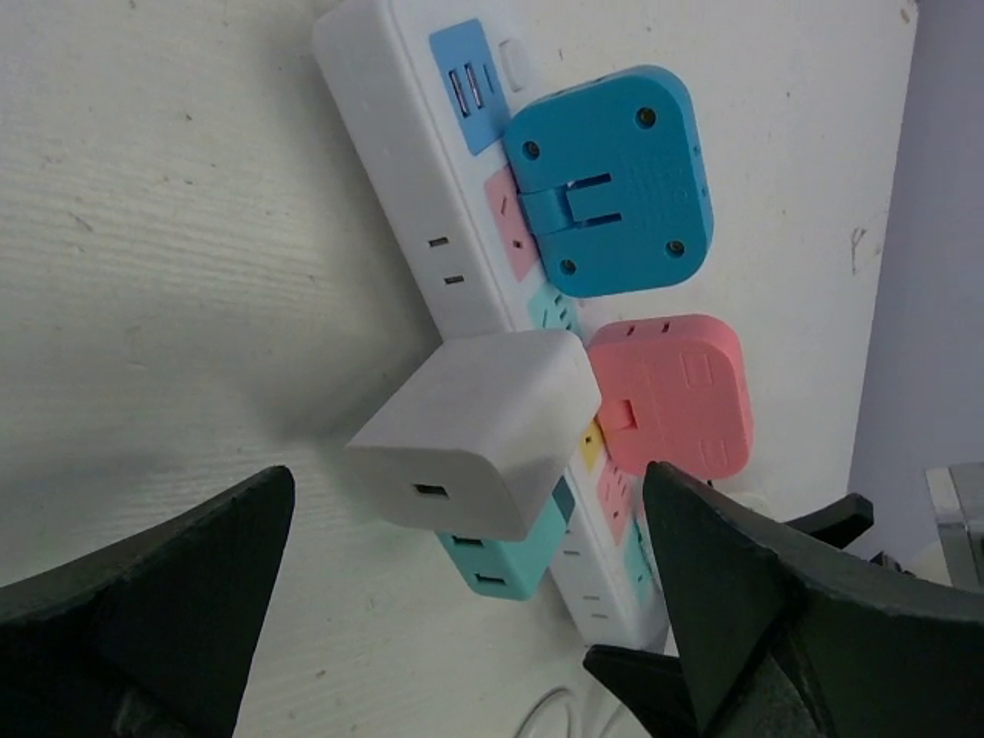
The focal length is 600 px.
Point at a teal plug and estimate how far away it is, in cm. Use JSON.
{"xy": [492, 557], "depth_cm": 18.4}
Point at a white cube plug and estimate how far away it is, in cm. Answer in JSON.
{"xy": [469, 431], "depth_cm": 14.8}
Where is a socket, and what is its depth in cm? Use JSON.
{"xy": [403, 139], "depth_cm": 17.0}
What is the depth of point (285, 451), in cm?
19.6
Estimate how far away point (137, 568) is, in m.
0.086
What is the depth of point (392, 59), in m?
0.158
